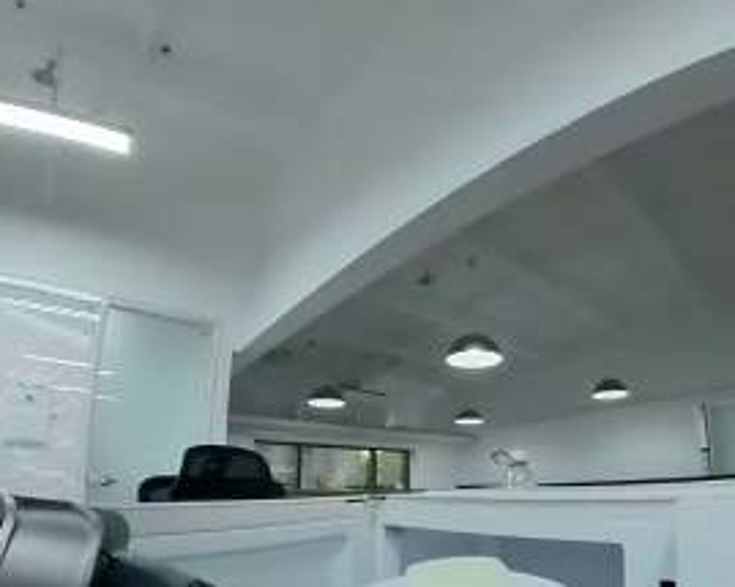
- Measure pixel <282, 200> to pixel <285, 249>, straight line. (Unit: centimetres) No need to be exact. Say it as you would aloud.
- Forty-two centimetres.
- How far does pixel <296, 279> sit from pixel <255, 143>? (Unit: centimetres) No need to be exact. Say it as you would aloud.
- One hundred three centimetres.
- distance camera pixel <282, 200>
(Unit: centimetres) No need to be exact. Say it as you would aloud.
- Three hundred twenty-eight centimetres.
